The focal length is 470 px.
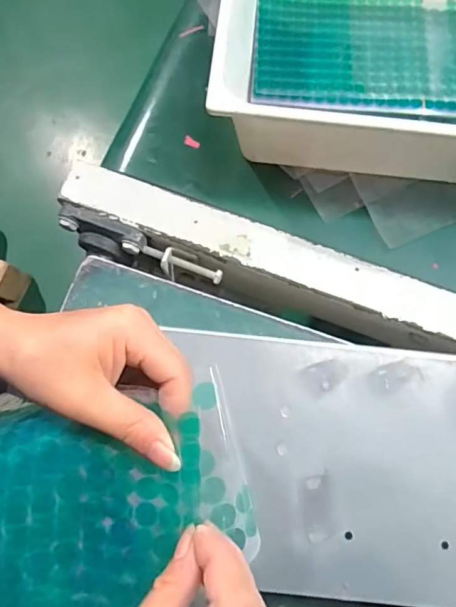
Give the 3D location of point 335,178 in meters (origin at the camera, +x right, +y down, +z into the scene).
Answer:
(0.114, -0.132, 0.478)

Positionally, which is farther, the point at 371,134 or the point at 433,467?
the point at 371,134

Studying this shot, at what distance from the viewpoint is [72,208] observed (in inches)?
18.96

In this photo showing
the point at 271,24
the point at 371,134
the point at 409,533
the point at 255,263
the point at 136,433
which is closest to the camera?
the point at 136,433

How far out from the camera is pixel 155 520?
0.804ft

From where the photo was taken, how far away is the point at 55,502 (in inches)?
9.75

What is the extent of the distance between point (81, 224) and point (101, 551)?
32.4cm

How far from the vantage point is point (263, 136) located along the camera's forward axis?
422mm

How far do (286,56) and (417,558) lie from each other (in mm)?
479

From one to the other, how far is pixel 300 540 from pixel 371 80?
1.466 ft

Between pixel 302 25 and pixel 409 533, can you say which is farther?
pixel 302 25

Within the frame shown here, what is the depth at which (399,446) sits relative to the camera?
30.2 centimetres

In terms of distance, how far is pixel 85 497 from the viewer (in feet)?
0.810

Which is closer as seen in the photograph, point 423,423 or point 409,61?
point 423,423

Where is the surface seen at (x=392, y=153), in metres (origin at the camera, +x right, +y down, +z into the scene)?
(0.152, -0.139, 0.417)

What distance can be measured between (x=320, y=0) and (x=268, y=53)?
90 millimetres

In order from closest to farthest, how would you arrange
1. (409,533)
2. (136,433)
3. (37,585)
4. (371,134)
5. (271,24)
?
(136,433)
(37,585)
(409,533)
(371,134)
(271,24)

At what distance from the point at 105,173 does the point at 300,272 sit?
0.730ft

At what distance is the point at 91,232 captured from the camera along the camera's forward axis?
494mm

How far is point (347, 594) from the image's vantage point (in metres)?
0.288

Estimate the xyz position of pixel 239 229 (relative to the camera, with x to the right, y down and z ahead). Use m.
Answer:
(0.014, -0.075, 0.465)

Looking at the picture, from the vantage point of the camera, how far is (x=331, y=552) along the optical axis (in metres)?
0.292

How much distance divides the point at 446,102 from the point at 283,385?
37.0 centimetres
